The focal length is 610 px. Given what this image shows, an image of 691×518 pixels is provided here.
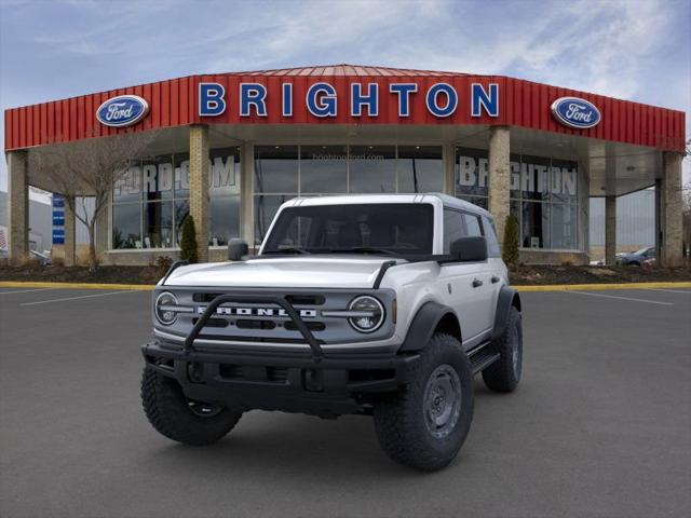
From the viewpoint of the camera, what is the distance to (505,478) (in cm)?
361

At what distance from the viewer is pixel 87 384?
20.1ft

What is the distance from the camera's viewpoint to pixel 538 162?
86.7ft

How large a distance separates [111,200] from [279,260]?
25.6 meters

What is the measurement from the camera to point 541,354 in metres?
7.76

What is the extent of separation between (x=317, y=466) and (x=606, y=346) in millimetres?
5804

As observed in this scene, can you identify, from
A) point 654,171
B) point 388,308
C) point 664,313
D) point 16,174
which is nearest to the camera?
point 388,308

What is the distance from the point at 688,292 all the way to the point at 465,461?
16167mm

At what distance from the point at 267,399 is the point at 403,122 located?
17752 millimetres

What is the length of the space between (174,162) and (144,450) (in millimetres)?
23142

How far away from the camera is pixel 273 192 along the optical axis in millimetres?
23875

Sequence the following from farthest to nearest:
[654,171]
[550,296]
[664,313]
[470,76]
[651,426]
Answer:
[654,171], [470,76], [550,296], [664,313], [651,426]

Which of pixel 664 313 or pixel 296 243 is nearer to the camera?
pixel 296 243

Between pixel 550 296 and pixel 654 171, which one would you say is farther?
pixel 654 171

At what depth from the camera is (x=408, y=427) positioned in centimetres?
341

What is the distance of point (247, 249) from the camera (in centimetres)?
520

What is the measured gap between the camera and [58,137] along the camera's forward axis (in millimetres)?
23047

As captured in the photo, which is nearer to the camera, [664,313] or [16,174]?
[664,313]

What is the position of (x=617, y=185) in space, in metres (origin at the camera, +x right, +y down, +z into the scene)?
(15.33, -4.17, 34.50)

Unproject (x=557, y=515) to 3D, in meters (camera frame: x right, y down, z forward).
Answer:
(1.08, 1.31, 3.11)

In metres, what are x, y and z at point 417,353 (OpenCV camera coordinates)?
(0.41, 0.54, 3.52)

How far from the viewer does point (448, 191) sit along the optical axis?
2423 centimetres

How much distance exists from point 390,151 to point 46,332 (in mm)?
16491
